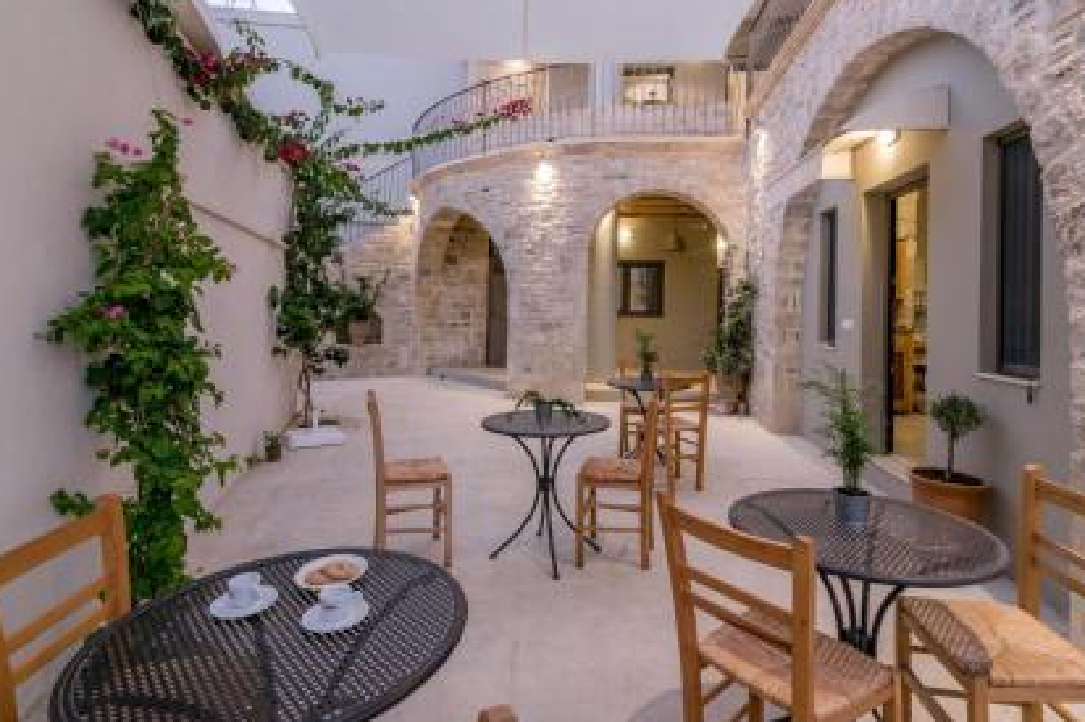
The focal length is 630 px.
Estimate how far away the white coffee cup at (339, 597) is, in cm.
148.4
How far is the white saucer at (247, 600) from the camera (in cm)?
149.7
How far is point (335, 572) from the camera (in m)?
1.713
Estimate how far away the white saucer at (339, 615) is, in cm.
143.2
